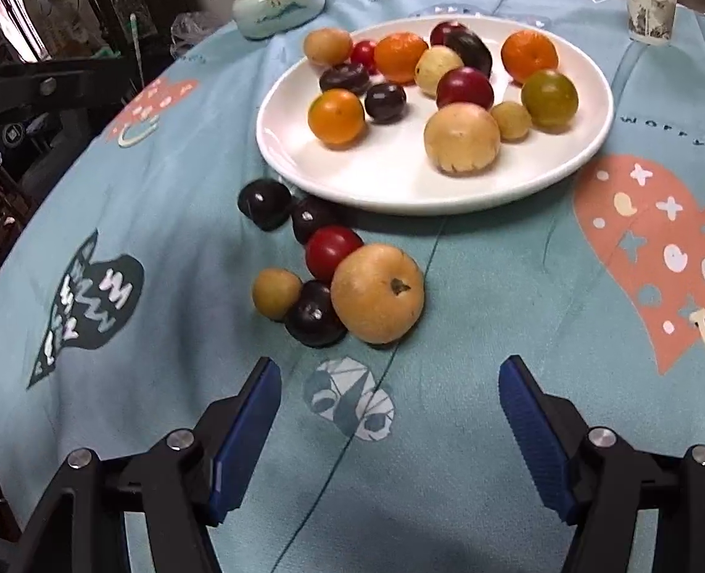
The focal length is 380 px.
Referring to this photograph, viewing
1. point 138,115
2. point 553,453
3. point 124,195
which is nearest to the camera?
point 553,453

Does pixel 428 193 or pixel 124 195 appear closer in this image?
pixel 428 193

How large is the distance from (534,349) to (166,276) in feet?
0.76

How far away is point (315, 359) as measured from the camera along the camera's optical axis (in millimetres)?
185

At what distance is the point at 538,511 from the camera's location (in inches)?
4.77

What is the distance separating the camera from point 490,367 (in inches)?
6.27

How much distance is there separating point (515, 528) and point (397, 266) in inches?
4.88

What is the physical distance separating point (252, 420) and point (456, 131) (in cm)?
17.6

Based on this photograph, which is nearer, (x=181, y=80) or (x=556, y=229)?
(x=556, y=229)

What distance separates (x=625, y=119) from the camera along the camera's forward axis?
20.8 cm

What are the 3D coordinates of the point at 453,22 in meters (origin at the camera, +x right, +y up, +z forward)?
(0.081, 0.224, 0.257)

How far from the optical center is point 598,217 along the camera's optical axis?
17.5cm

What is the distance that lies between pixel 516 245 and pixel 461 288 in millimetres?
38

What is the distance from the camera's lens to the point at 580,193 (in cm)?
18.6

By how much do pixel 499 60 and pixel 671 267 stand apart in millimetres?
223

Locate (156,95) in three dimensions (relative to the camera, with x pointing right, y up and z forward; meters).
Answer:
(-0.278, 0.254, 0.424)

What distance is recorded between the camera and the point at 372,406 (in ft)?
0.55

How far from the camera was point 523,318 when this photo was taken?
165 millimetres

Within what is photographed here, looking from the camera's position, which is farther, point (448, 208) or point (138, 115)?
point (138, 115)

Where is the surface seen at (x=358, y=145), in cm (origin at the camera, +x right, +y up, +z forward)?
(0.3, 9.6, 24.7)

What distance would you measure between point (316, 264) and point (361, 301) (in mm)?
41

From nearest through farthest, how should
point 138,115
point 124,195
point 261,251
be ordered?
point 261,251 → point 124,195 → point 138,115

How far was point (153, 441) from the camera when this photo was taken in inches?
7.09
